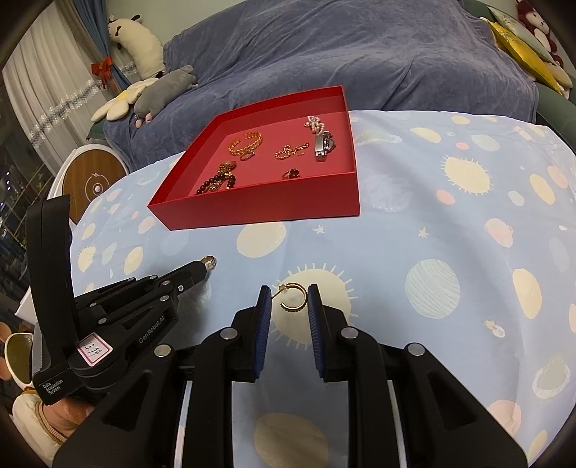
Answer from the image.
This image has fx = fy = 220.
- Say the depth of the red tray at pixel [266, 205].
- about 202 mm
- Say the depth of the spot at pixel [193, 360].
- about 67 mm
- Say the depth of the spot at pixel [213, 231].
- about 239 mm
- Say the depth of the spot at pixel [143, 313].
- about 108 mm
- Say the depth of the spot at pixel [226, 166].
- about 297 mm
- Say the depth of the spot at pixel [361, 156].
- about 240 mm
- Compute the depth of the spot at pixel [383, 98] in camera coordinates.
- about 613 mm
